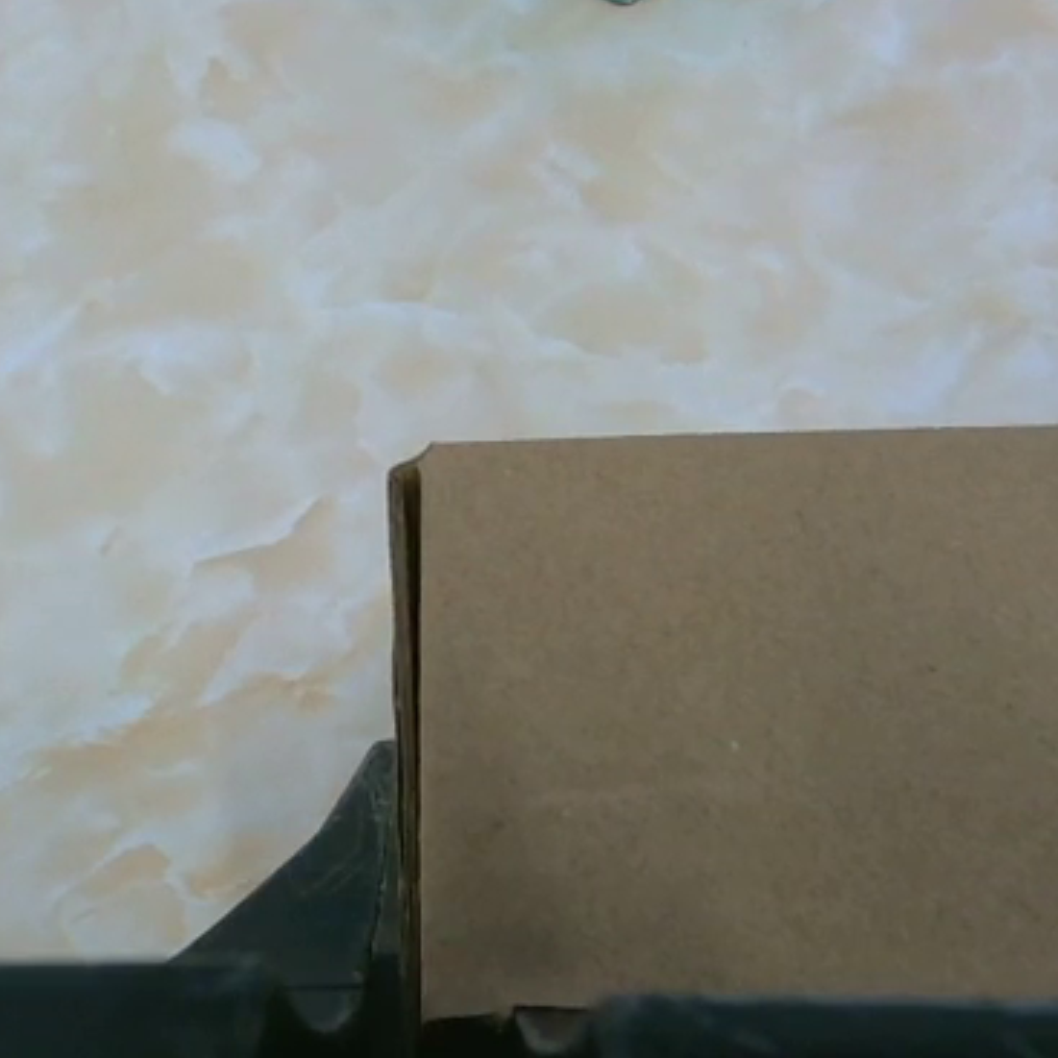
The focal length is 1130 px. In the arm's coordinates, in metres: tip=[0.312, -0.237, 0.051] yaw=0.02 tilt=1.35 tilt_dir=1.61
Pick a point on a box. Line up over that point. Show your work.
Box: at (970, 710)
Spot straight below the gripper: (442, 772)
Gap right in the picture ≈ 0.047 m
Gap up in the picture ≈ -0.018 m (as if seen from straight overhead; perspective puts the point's pixel above the landing spot)
Picture right, in the arm's axes = (cos(yaw), sin(yaw)) = (cos(0.02), sin(0.02)) = (1.000, 0.020)
Picture up, in the arm's axes = (-sin(yaw), cos(yaw)) = (-0.020, 1.000)
Move = gap right × picture right + gap up × picture up = 0.047 × (1.000, 0.020) + (-0.018) × (-0.020, 1.000) = (0.047, -0.017) m
Target = tip + move = (0.312, -0.237) + (0.047, -0.017) = (0.359, -0.254) m
Distance to move = √(0.047² + (-0.017)²) = 0.050 m
Lined up before moving (within 0.02 m)? 0.050 ≥ 0.02, so no
